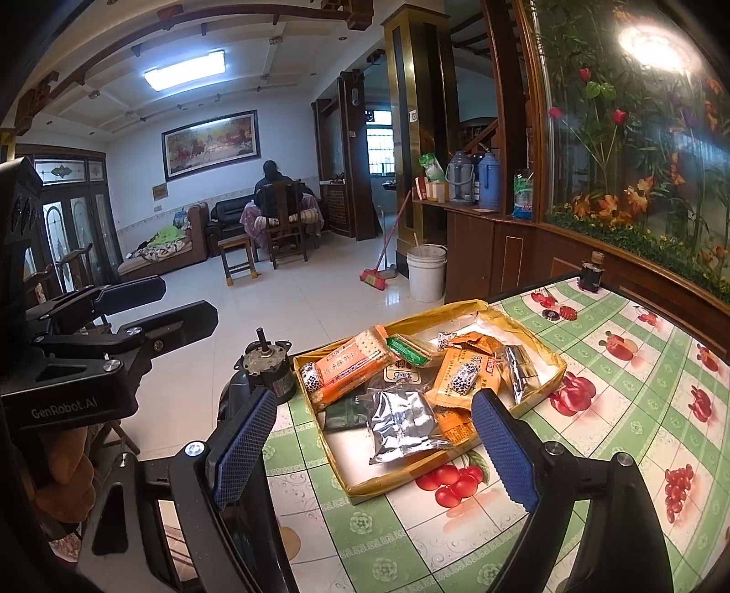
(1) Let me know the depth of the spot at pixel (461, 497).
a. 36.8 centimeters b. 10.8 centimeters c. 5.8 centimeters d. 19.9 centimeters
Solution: d
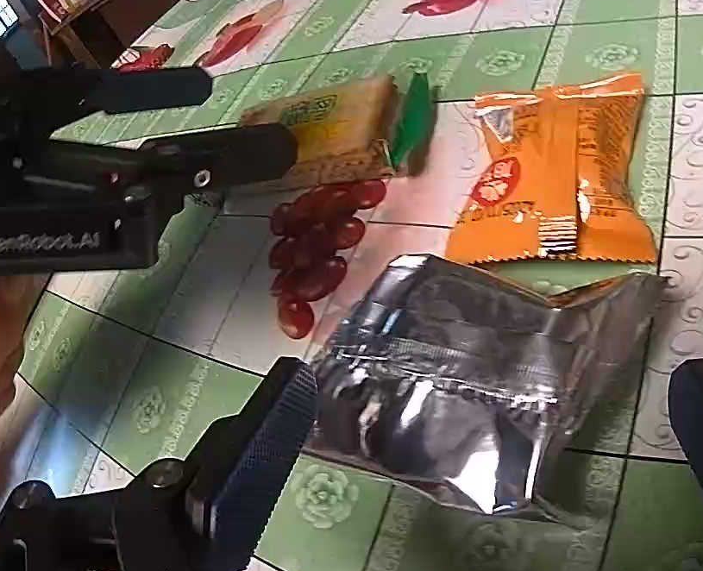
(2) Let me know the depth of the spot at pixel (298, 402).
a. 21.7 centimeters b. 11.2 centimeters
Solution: b
